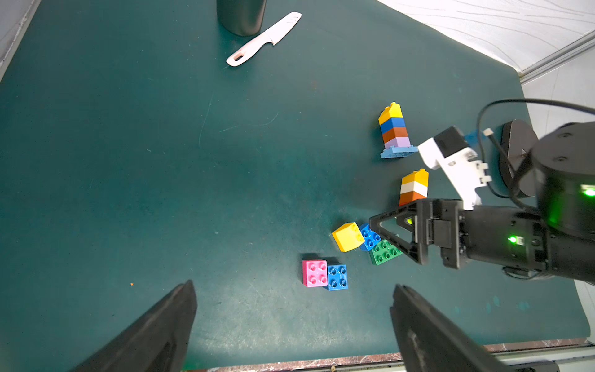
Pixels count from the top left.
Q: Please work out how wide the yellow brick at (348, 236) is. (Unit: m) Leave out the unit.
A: 0.039
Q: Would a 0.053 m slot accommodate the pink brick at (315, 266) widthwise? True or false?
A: true
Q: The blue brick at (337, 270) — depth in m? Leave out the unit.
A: 0.311
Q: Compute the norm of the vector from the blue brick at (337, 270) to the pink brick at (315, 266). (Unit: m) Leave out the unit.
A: 0.039
